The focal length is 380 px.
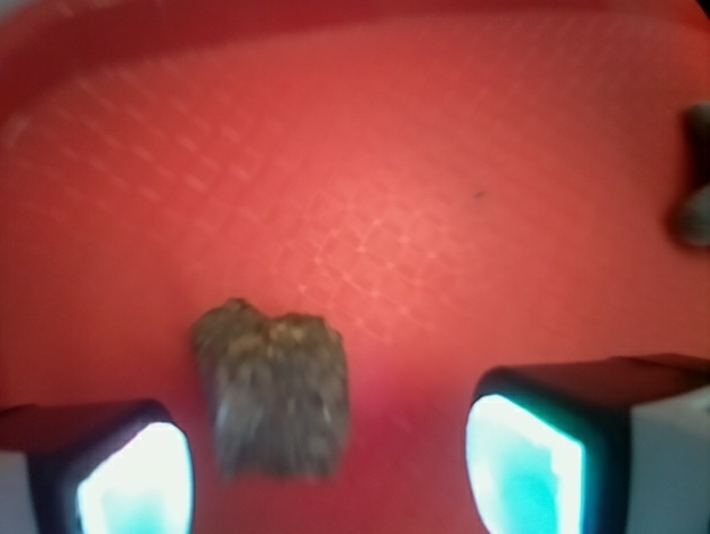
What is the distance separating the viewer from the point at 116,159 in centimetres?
10.0

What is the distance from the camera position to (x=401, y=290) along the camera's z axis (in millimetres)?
114

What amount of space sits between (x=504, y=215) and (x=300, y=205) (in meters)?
0.066

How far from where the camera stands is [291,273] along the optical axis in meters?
0.108

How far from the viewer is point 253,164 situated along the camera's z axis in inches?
4.26

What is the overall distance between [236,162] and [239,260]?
0.029m

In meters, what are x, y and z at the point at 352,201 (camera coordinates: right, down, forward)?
(-0.001, -0.020, 0.113)

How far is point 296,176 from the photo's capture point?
0.111 metres

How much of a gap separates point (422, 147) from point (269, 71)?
52 millimetres

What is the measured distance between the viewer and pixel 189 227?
0.103 metres

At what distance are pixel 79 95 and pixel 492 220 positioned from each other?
0.130 metres

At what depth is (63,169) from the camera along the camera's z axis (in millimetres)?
97

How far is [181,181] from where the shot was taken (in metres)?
0.104

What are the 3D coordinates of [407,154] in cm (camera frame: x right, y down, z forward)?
(1.6, -3.5, 11.8)

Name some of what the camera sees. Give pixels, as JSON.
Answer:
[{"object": "rock", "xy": [276, 389]}]
